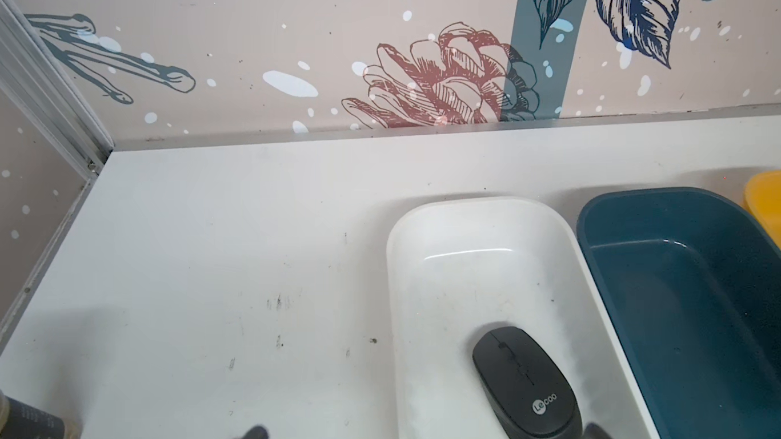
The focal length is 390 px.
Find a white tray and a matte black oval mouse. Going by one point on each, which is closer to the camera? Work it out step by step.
White tray: at (483, 258), depth: about 38.8 cm
Matte black oval mouse: at (529, 391), depth: about 28.6 cm
Comparison: 28.6 < 38.8
Closer: matte black oval mouse
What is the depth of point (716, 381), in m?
0.32
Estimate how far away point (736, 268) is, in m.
0.35
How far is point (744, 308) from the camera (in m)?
0.35
